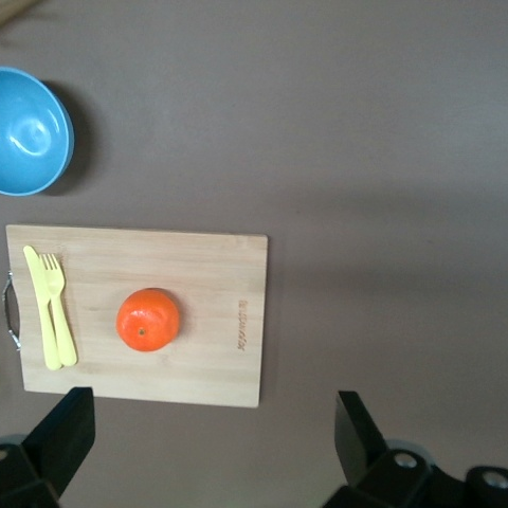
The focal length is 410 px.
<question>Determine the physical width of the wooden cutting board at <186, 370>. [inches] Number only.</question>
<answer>12.8</answer>
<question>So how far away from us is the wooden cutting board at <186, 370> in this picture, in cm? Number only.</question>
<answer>55.5</answer>
